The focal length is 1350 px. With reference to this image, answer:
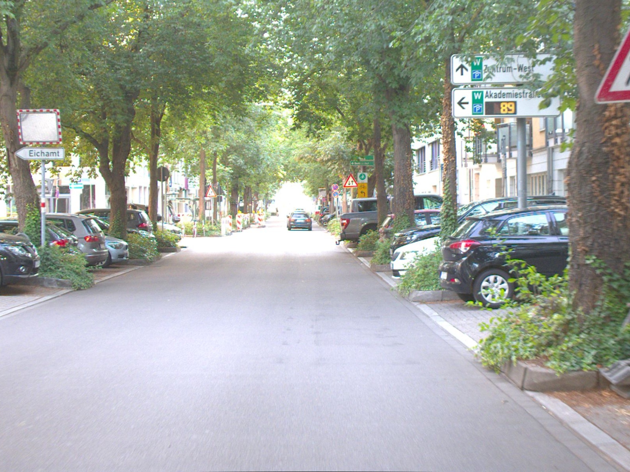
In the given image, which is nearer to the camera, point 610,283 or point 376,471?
point 376,471

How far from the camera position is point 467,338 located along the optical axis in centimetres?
1635

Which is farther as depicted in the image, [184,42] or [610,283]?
[184,42]

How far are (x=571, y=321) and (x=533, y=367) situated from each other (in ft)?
1.74

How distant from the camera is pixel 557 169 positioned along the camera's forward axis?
1874 inches

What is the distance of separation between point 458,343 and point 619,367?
4.77m

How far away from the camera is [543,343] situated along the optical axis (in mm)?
11852

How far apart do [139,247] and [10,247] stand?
51.7 feet

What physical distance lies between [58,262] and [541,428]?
779 inches

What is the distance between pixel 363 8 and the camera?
2208 cm

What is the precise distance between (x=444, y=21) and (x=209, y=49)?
15956 mm

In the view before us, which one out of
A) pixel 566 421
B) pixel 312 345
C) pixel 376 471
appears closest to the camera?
pixel 376 471

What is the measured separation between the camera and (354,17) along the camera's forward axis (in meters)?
22.3

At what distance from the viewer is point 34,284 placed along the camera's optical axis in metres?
27.4

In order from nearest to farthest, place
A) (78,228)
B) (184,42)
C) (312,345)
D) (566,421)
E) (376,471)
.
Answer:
(376,471)
(566,421)
(312,345)
(78,228)
(184,42)

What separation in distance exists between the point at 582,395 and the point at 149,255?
3098 cm

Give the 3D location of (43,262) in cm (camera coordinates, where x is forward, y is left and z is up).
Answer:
(2610, 527, -52)

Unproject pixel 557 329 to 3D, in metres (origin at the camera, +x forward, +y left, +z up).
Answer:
(11.85, -2.13, -0.82)

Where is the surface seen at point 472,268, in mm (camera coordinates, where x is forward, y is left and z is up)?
(20437, -2388, -492)

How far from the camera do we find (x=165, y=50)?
3728cm

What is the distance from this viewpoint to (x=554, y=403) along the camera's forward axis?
34.7 ft

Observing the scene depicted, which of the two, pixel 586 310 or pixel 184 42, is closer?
pixel 586 310

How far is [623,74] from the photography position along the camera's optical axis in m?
10.3
